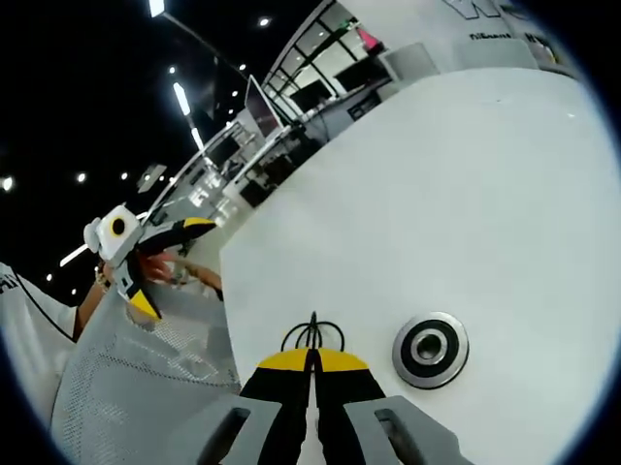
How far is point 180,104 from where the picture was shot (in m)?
2.019

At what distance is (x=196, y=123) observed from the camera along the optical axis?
10.686 ft

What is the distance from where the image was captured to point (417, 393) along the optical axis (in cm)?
8.2

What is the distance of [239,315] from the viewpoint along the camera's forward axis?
9.81 inches

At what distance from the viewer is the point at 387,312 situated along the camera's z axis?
132 mm

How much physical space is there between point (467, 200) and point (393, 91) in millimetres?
2162

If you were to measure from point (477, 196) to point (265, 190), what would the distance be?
3.983m

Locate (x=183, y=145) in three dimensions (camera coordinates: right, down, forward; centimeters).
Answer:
(-294.1, -233.7, 356.8)

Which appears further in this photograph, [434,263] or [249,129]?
[249,129]

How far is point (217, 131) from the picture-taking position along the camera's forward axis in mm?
4070

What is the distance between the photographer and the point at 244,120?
3.900 meters

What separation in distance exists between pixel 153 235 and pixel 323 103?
2726 mm

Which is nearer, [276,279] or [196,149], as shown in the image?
[276,279]

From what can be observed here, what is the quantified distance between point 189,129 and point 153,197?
1.995m

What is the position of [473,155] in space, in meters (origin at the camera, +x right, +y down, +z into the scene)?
(0.185, -0.106, 0.163)

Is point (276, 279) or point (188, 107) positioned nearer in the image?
point (276, 279)

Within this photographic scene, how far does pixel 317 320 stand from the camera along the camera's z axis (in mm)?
167
